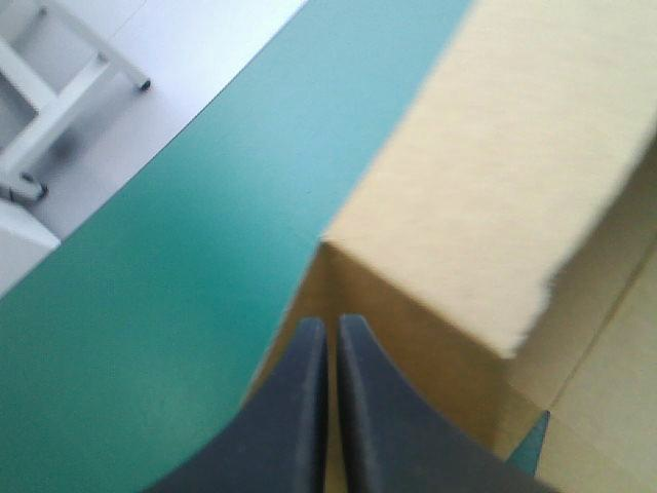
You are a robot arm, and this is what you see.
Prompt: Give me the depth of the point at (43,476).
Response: 44.4 cm

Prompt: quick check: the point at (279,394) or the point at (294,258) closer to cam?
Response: The point at (279,394)

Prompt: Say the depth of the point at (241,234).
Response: 48.3 cm

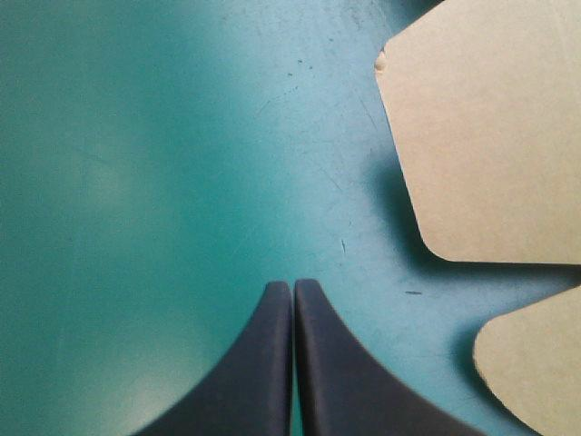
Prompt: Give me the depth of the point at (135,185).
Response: 32.1 cm

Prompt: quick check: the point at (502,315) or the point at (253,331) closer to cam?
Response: The point at (253,331)

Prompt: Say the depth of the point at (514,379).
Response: 24.9 cm

